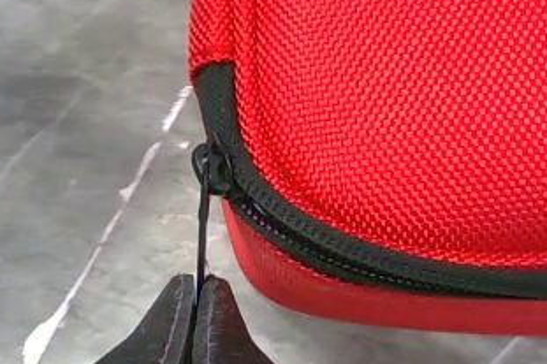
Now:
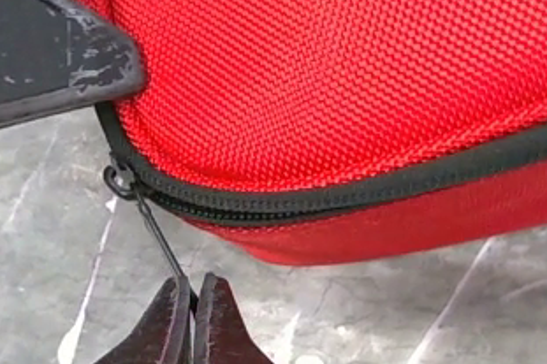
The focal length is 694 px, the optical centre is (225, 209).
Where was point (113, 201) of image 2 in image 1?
[129, 190]
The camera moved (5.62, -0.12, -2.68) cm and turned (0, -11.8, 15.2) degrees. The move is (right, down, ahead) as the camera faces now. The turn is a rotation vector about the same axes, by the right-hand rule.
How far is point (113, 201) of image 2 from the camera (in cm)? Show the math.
In image 1: (129, 190)
Lens distortion: small
Corrected for the turn = (129, 190) rotated by (0, 11.8, -15.2) degrees = (269, 197)
Parallax in x = 269 - 113 = 156 px
Pixels from centre = 269 - 225 = 44 px
Depth = (focal length * move right - pixels from centre * move ahead) / parallax = (694 * 5.62 - 44 * (-2.68)) / 156 = (3900.28 - (-117.92)) / 156 = 4018.2 / 156 = 25.8 cm
